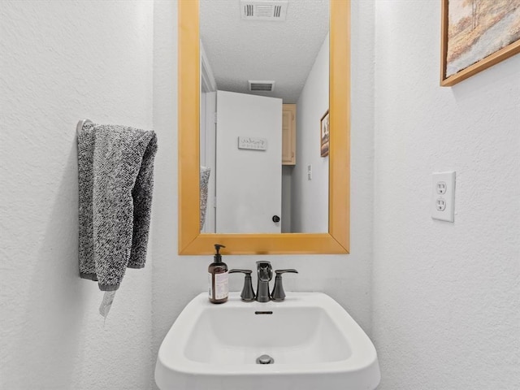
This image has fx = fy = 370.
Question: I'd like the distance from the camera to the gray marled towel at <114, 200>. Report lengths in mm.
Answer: About 795 mm from the camera.

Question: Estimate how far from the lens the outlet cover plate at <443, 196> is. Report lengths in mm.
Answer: 906 mm.

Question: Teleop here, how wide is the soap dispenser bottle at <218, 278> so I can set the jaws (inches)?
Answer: Maybe 2.5 in.

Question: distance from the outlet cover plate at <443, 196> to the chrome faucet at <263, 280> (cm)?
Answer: Somewhere around 60.3 cm.

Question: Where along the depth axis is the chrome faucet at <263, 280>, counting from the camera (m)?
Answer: 1.213 m.

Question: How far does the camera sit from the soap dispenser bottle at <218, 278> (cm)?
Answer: Around 117.8 cm.

